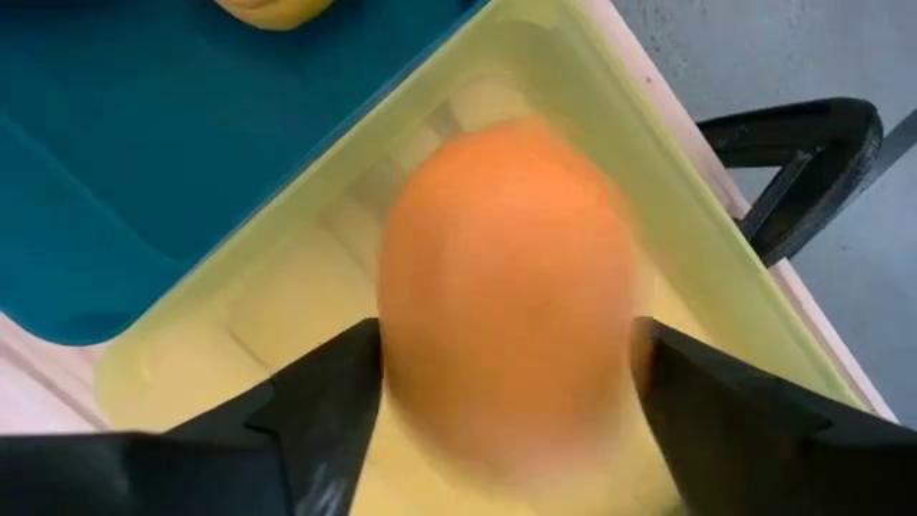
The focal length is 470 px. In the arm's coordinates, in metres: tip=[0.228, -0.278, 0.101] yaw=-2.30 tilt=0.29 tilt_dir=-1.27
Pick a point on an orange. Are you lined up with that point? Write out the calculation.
Orange: at (505, 293)
Where the gripper would land: (511, 342)
Offset right in the picture ≈ -0.005 m
Offset up in the picture ≈ 0.014 m
Picture right, in the arm's axes = (cos(yaw), sin(yaw)) = (cos(-2.30), sin(-2.30)) = (-0.666, -0.746)
Picture up, in the arm's axes = (-sin(yaw), cos(yaw)) = (0.746, -0.666)
Move = offset right × picture right + offset up × picture up = -0.005 × (-0.666, -0.746) + 0.014 × (0.746, -0.666) = (0.014, -0.006) m
Target = tip + move = (0.228, -0.278) + (0.014, -0.006) = (0.242, -0.284) m
Distance to move = √(0.014² + (-0.006)²) = 0.015 m
Lined up (within 0.02 m)? 0.015 < 0.02, so yes
